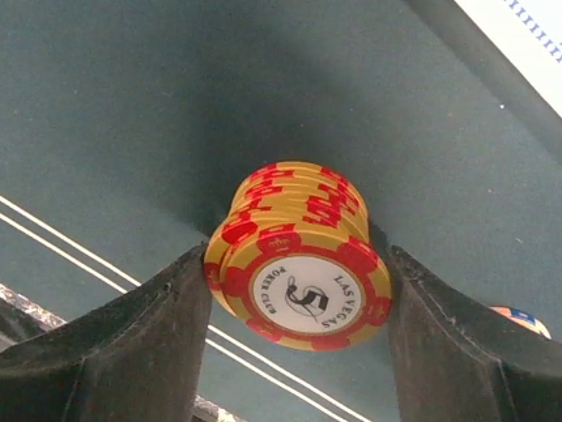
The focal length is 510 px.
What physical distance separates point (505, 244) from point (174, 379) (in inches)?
3.83

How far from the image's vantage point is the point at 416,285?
111mm

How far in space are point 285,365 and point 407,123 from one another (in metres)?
0.110

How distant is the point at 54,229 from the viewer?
171 millimetres

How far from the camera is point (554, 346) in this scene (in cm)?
7.8

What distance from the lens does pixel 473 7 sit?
90 mm

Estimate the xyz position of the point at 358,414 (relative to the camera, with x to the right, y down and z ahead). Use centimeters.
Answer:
(3.1, 8.2, 20.8)

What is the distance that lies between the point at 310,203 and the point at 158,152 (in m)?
0.048

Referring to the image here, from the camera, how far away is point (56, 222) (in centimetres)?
16.9

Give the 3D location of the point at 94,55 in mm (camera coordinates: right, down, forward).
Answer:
(-47, -40, 130)

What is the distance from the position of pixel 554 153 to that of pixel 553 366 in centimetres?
7.8

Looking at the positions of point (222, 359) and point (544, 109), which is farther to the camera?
point (222, 359)

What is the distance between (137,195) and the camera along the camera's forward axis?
15.6cm

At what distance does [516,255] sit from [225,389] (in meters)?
0.127

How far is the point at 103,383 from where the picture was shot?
7.0 cm

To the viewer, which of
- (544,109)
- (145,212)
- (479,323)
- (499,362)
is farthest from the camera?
(145,212)

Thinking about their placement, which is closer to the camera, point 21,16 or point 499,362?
point 499,362

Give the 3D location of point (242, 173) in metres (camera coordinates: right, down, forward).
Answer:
(-0.011, -0.011, 0.145)

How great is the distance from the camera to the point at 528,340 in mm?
80

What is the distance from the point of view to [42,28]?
128 mm

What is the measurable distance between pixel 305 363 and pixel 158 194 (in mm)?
86

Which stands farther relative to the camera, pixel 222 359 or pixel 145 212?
pixel 222 359

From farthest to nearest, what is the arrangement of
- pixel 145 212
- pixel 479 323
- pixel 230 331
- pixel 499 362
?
pixel 230 331
pixel 145 212
pixel 479 323
pixel 499 362
